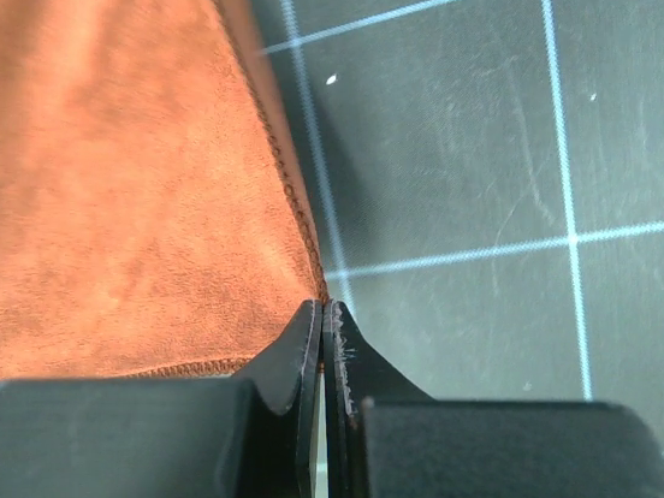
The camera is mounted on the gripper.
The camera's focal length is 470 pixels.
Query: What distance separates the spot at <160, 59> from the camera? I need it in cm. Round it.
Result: 22
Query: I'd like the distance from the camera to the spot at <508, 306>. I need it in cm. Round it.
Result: 22
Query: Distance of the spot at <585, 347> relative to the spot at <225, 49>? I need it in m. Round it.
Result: 0.21
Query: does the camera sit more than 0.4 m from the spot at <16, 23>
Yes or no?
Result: No
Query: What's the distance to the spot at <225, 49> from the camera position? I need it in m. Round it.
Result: 0.21
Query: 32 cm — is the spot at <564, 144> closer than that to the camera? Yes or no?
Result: Yes
